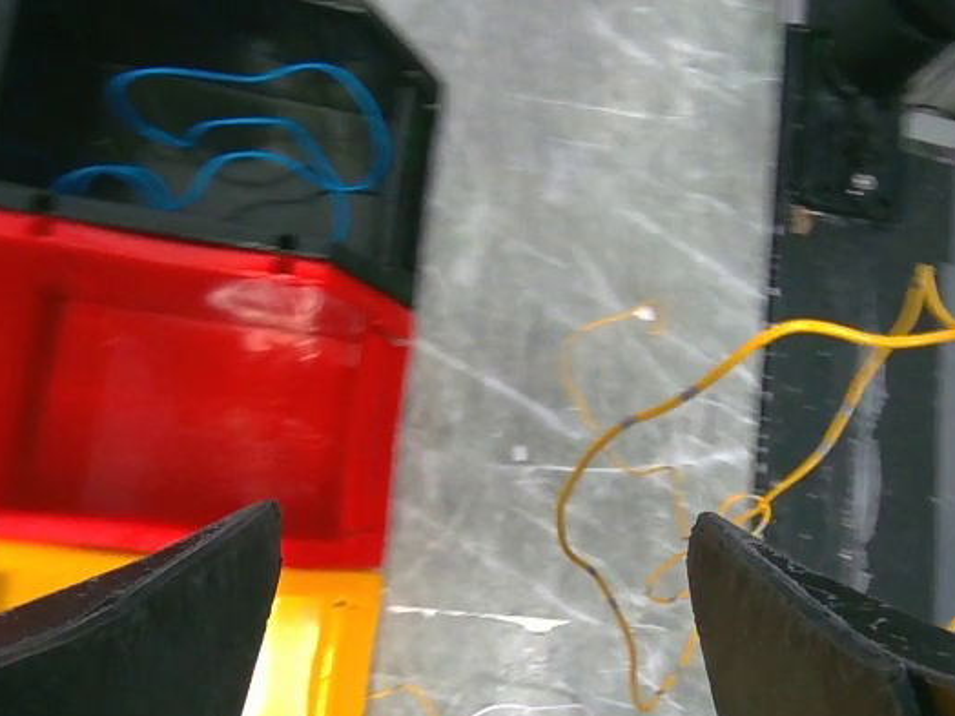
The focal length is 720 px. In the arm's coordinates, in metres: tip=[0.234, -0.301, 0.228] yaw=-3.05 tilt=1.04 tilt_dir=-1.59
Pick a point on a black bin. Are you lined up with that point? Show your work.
Black bin: at (409, 201)
Going straight down, the gripper lands at: (421, 539)
Gap right in the image ≈ -0.014 m
Gap up in the image ≈ 0.157 m
Image right, in the arm's axes = (cos(yaw), sin(yaw)) = (cos(-3.05), sin(-3.05)) = (-0.996, -0.091)
Image up, in the arm's axes = (-sin(yaw), cos(yaw)) = (0.091, -0.996)
Move = gap right · image right + gap up · image up = -0.014 · (-0.996, -0.091) + 0.157 · (0.091, -0.996) = (0.028, -0.155) m
Goal = tip + move = (0.234, -0.301) + (0.028, -0.155) = (0.262, -0.456) m
Distance to move = √(0.028² + (-0.155)²) = 0.158 m
Lined up (within 0.02 m)? 0.158 ≥ 0.02, so no
